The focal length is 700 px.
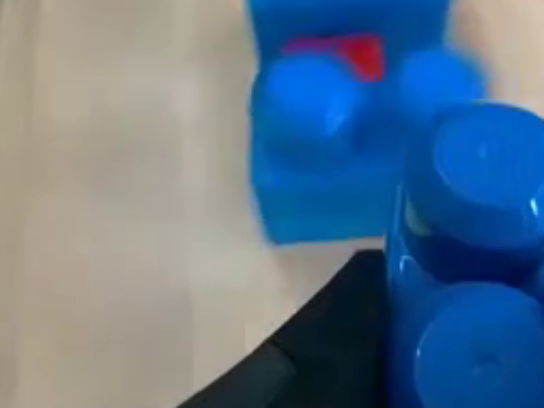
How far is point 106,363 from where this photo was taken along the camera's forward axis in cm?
20.6

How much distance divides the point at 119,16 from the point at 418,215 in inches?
8.12

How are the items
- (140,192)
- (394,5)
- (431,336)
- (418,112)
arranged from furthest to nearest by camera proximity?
(140,192) → (394,5) → (418,112) → (431,336)

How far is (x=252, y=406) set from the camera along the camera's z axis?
0.063 m

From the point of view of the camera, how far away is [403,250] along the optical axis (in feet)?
0.321

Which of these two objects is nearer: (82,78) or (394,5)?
(394,5)

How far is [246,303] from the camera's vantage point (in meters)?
0.210

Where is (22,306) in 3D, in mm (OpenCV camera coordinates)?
(-68, 28, 217)

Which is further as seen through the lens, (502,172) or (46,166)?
(46,166)

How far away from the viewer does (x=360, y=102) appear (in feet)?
0.574

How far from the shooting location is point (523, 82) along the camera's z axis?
9.32 inches

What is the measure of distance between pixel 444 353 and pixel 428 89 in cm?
10.5

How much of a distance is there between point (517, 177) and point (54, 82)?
0.672ft

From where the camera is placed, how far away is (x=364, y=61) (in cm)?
21.4

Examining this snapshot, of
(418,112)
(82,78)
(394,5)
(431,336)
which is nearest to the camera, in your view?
(431,336)

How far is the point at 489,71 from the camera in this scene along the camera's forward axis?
0.788 feet

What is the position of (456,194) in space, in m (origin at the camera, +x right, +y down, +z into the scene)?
(0.023, -0.001, 0.083)

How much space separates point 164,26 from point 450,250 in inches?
7.87

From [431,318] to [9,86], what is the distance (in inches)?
8.38

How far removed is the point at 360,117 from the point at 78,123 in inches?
4.36

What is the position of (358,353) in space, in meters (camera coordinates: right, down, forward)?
(0.009, 0.016, 0.073)

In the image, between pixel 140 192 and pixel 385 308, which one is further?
pixel 140 192

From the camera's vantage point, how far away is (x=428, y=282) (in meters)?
0.094
